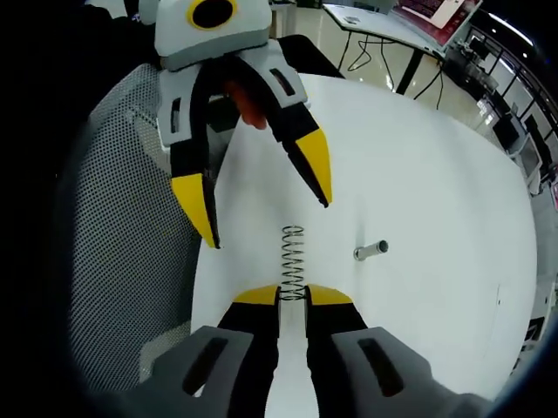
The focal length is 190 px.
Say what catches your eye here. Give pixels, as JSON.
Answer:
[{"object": "spring", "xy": [294, 252]}]

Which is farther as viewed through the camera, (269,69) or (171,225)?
(171,225)

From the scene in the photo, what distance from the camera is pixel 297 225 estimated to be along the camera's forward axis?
0.212m

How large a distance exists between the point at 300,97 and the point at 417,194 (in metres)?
0.229

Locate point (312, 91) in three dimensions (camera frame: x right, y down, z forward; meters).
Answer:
(0.052, -0.223, 0.303)

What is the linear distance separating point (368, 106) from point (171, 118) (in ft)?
1.110

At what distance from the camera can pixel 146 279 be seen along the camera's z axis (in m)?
0.154

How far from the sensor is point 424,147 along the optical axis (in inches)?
10.32

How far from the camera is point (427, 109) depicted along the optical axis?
1.023 feet

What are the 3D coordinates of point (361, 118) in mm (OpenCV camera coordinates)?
(132, -156, 278)

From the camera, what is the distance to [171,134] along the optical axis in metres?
0.090

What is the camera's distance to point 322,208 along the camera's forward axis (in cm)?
21.9

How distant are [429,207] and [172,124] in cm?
32.0

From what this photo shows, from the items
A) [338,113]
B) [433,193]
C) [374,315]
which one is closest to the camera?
[374,315]

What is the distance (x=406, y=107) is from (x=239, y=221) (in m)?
0.416

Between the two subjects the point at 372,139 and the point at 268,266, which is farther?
the point at 372,139

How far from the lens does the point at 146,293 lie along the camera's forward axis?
149 millimetres

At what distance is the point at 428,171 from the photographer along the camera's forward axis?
24.3cm
